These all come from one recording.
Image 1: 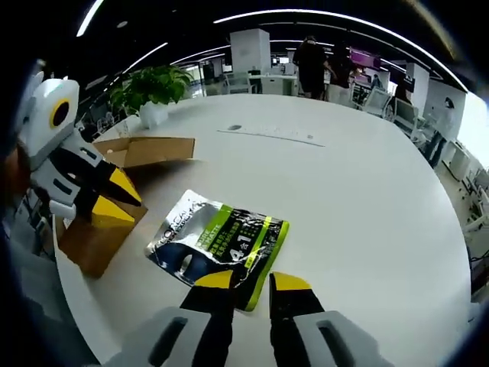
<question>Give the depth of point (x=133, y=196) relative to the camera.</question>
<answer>Approximately 14.1cm.</answer>
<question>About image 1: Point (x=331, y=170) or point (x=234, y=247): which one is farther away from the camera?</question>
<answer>Point (x=331, y=170) is the more distant one.</answer>
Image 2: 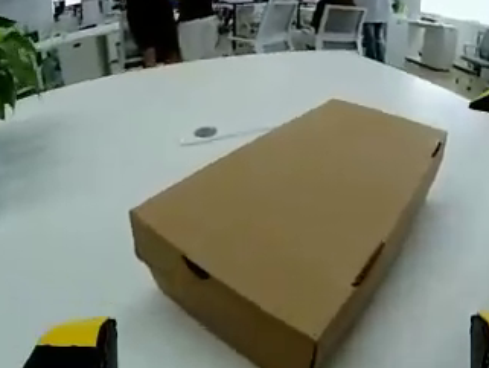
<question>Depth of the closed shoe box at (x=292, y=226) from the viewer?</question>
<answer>Roughly 20.1cm from the viewpoint.</answer>
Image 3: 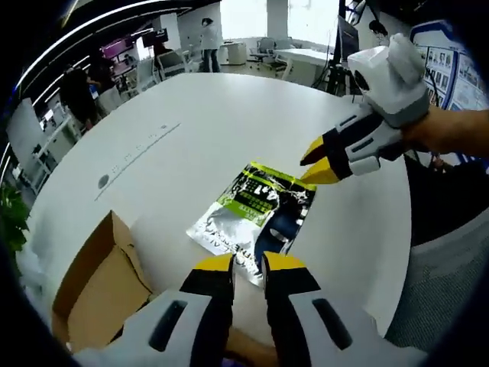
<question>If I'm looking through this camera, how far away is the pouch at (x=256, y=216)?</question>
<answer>Roughly 21.2cm from the viewpoint.</answer>
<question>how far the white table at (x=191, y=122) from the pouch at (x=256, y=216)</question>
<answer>It's about 29.3cm.</answer>
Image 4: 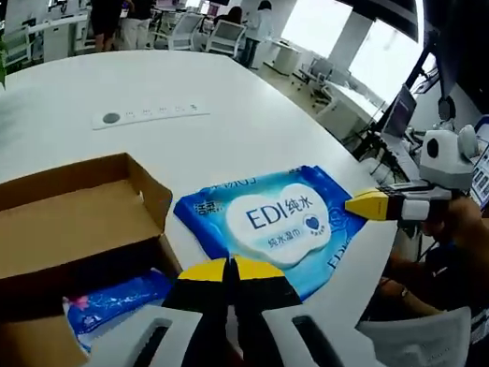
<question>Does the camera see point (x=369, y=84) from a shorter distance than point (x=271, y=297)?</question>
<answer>no</answer>
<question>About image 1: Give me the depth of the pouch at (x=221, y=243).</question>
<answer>I'd estimate 18.4cm.</answer>
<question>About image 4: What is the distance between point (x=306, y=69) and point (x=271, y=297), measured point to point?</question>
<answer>Somewhere around 515.8cm.</answer>
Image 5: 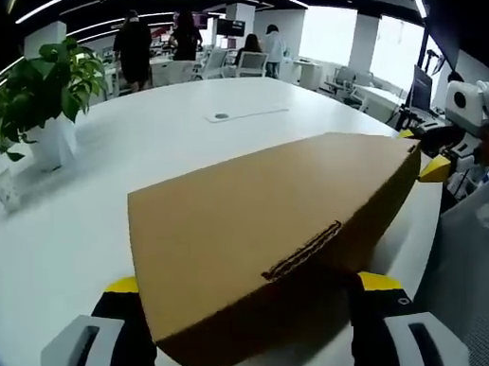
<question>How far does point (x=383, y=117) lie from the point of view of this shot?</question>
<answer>Roughly 218.7cm.</answer>
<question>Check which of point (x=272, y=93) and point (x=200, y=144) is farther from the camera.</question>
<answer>That's point (x=272, y=93).</answer>
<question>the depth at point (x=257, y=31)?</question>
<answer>545.3cm, roughly.</answer>
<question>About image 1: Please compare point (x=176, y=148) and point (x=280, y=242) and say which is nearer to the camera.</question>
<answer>I'd say point (x=280, y=242).</answer>
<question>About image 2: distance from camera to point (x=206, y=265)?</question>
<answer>Point (x=206, y=265) sits about 17.8cm away.</answer>
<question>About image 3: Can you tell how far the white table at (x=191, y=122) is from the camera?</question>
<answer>I'd say 36.7cm.</answer>
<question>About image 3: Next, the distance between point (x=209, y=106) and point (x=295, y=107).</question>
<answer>24.5cm or so.</answer>
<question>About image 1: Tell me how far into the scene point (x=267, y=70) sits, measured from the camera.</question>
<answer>Its depth is about 409.1cm.</answer>
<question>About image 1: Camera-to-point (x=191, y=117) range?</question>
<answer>59.0cm, roughly.</answer>
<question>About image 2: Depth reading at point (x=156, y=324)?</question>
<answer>The camera is 24.3cm from point (x=156, y=324).</answer>
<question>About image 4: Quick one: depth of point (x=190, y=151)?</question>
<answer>I'd say 36.6cm.</answer>
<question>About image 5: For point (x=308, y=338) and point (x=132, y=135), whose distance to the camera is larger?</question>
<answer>Point (x=132, y=135), by depth.</answer>
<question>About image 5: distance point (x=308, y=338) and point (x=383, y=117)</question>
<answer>Roughly 295.5cm.</answer>
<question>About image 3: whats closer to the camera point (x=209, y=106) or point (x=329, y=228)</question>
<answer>Point (x=329, y=228) sits closer.</answer>
